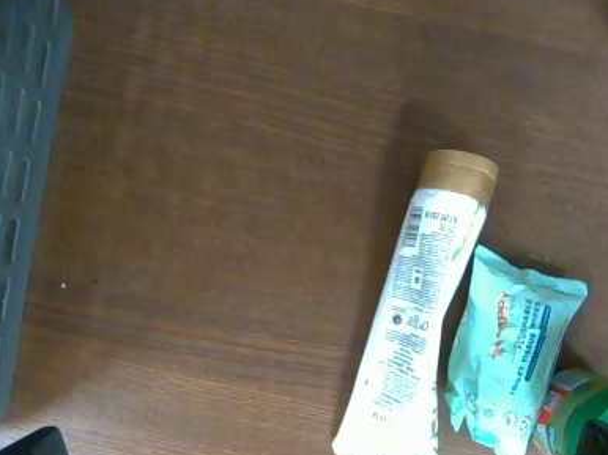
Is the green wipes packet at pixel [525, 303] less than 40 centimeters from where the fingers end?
yep

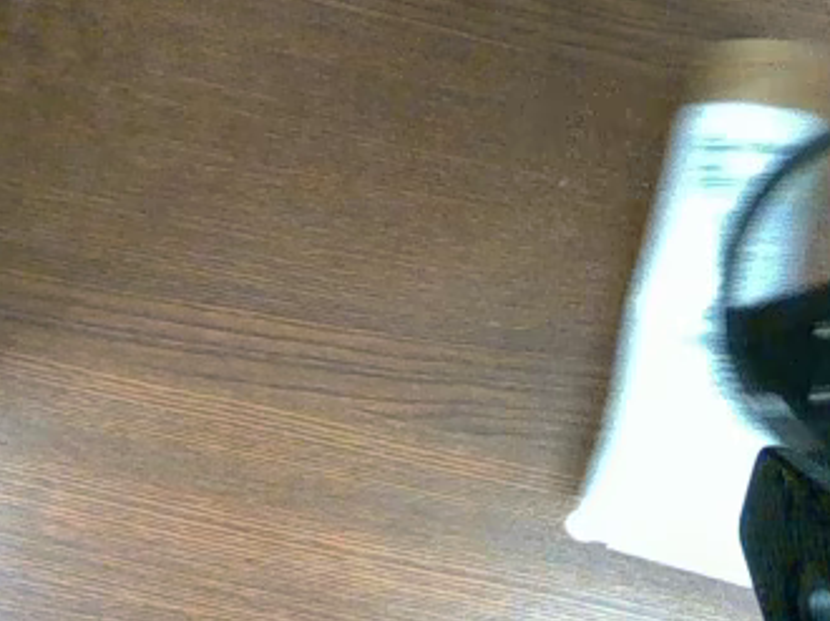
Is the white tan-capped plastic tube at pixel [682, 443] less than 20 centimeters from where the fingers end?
nope

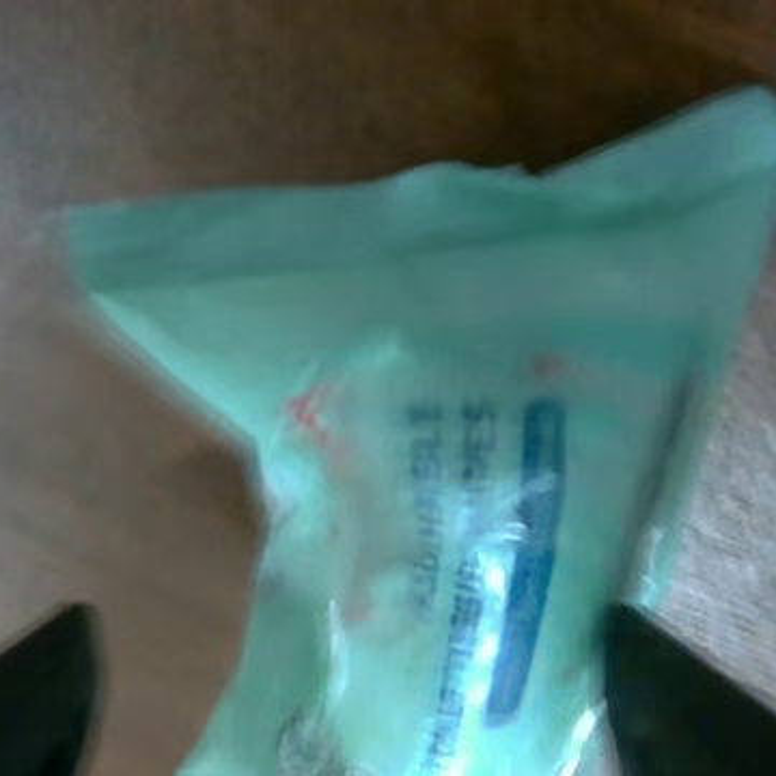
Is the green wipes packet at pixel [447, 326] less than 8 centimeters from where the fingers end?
yep

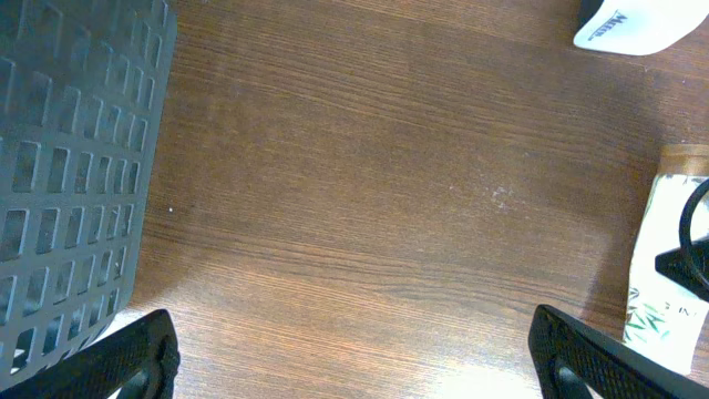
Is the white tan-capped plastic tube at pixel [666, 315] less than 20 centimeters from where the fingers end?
nope

